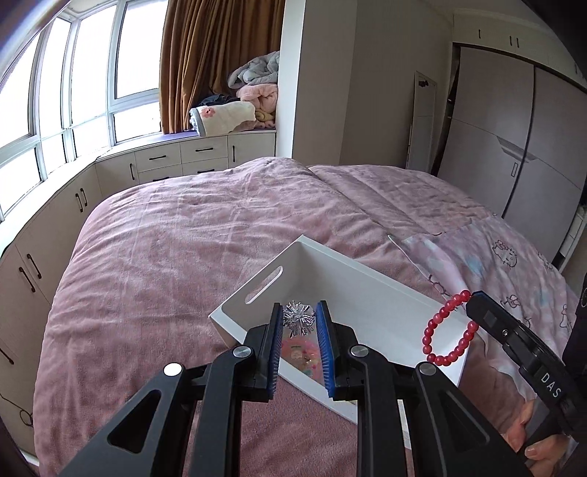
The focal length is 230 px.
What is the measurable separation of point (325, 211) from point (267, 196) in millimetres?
183

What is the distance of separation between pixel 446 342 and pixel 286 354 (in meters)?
0.23

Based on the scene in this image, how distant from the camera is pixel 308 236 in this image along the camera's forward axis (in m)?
0.48

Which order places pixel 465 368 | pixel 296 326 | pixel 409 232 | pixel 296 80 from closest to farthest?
pixel 296 326 → pixel 465 368 → pixel 409 232 → pixel 296 80

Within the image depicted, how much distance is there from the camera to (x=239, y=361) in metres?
0.07

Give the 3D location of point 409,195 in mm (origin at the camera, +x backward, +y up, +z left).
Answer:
(-836, 243, -475)

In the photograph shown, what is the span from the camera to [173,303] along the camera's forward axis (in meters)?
0.34

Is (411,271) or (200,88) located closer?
(411,271)

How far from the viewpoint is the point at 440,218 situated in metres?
0.71

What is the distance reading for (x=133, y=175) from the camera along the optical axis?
1.26 m

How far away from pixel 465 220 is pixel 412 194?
0.852ft

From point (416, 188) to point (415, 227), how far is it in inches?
17.97

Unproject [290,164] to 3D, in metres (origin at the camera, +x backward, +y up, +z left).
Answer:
(-0.746, 0.311, 0.019)

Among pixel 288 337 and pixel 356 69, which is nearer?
pixel 288 337

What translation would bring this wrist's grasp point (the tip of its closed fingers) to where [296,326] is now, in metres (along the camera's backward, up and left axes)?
(0.014, -0.005, 0.000)

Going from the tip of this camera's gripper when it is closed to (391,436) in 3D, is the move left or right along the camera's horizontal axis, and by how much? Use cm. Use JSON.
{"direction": "right", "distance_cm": 2.6}

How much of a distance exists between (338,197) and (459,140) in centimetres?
220.2

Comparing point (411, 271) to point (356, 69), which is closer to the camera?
point (411, 271)

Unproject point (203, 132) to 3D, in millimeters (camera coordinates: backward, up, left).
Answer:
(-1312, 838, 642)

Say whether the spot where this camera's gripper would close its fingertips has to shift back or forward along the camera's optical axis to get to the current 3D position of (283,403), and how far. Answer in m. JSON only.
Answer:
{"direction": "forward", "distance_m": 0.115}

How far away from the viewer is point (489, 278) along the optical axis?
0.45m

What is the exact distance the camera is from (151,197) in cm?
58.8

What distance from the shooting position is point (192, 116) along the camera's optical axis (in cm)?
136.2

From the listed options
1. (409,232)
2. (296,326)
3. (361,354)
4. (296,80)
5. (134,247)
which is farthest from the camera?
(296,80)

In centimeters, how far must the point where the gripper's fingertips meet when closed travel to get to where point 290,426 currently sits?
20.4

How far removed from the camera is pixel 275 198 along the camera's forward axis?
0.60 m

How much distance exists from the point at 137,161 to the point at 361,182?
4.914 feet
